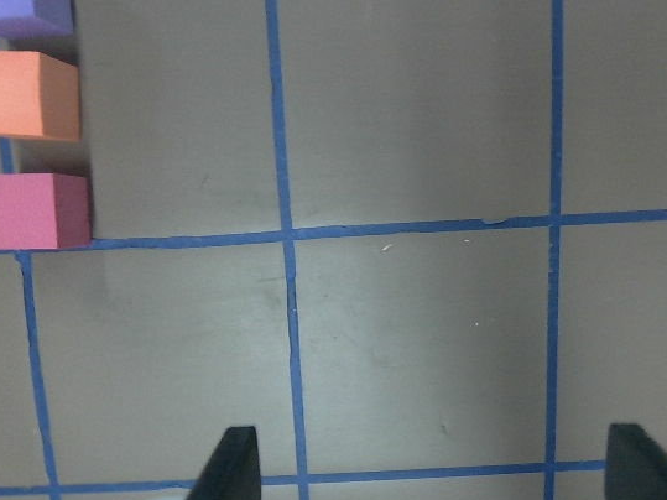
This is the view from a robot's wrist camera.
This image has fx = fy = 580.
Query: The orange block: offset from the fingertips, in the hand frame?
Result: 289 mm to the left / 127 mm up / 302 mm forward
